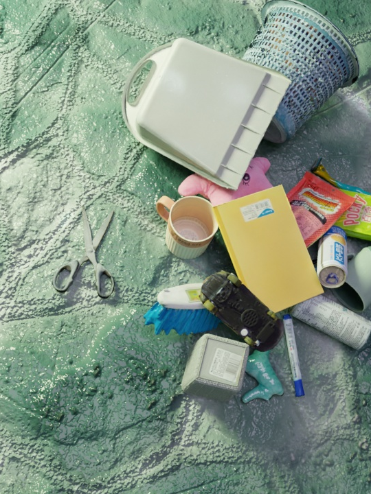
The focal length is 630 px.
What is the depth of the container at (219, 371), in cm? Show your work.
Edge pixels: (224, 337), (208, 398)
True size ≈ 10.3 cm
Size in the image = sqrt((224 - 208)^2 + (398 - 337)^2) = 63 px
Distance from the camera = focal length * true size / size in the image = 630 * 10.3 / 63 = 103.0 cm
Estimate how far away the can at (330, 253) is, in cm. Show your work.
Edge pixels: (333, 226), (331, 288)
True size ≈ 11.3 cm
Size in the image = sqrt((333 - 331)^2 + (288 - 226)^2) = 62 px
Distance from the camera = focal length * true size / size in the image = 630 * 11.3 / 62 = 114.8 cm
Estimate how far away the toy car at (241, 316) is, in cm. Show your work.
Edge pixels: (206, 278), (276, 345)
True size ≈ 15.6 cm
Size in the image = sqrt((276 - 206)^2 + (345 - 278)^2) = 97 px
Distance from the camera = focal length * true size / size in the image = 630 * 15.6 / 97 = 101.3 cm
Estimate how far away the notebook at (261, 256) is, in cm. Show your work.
Edge pixels: (246, 195), (289, 307)
True size ≈ 20.6 cm
Size in the image = sqrt((289 - 246)^2 + (307 - 195)^2) = 120 px
Distance from the camera = focal length * true size / size in the image = 630 * 20.6 / 120 = 108.2 cm
